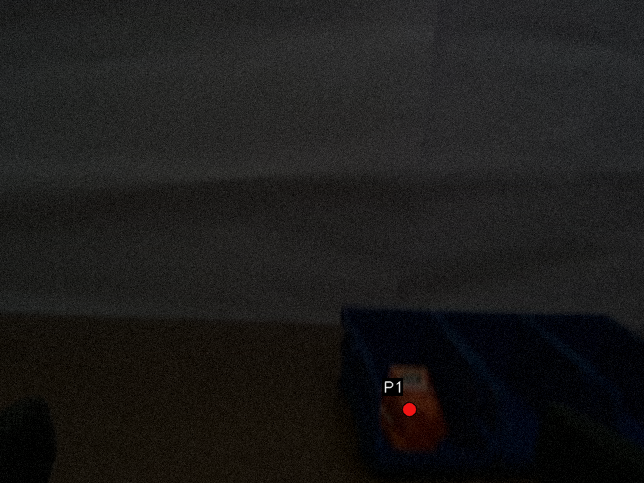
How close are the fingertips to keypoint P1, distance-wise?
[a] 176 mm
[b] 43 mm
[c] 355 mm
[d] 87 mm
c
